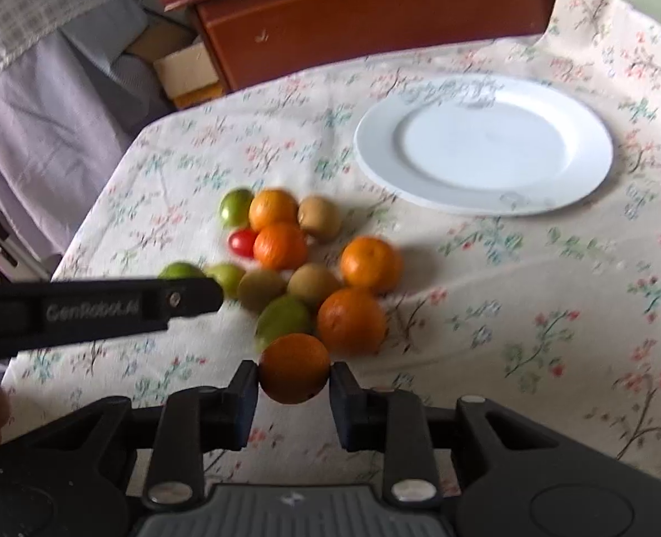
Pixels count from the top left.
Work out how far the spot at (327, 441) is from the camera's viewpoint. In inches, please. 6.9
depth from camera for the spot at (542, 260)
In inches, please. 8.4
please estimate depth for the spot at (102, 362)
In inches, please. 9.3
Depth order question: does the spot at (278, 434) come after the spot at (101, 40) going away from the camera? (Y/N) N
